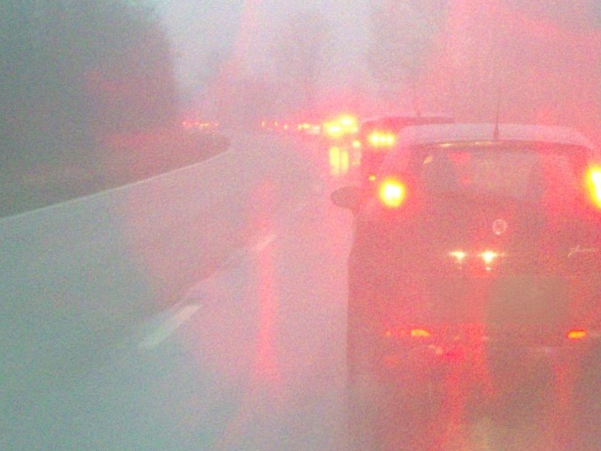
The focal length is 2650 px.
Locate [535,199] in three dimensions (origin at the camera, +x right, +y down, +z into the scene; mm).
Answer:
(1218, -133, 13732)

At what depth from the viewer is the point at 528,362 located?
13.7 metres

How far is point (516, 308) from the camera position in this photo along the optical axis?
542 inches

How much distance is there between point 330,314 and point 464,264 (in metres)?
0.75

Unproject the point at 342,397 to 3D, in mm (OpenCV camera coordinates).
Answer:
(218, 878, 13670)

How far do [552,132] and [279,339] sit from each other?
1.78 meters

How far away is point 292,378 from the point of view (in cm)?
1389

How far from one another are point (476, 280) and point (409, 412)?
764 mm

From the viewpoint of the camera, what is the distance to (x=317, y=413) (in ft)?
45.2

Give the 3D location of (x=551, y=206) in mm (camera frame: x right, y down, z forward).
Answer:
(1304, -96, 13753)

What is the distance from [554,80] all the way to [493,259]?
0.98 meters

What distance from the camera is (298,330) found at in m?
13.7

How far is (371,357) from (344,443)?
46cm

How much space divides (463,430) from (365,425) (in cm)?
51

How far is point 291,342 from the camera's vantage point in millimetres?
13910

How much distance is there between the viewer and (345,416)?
13695 millimetres

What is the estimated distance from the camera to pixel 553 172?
1394cm

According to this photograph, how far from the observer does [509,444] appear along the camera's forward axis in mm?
13720
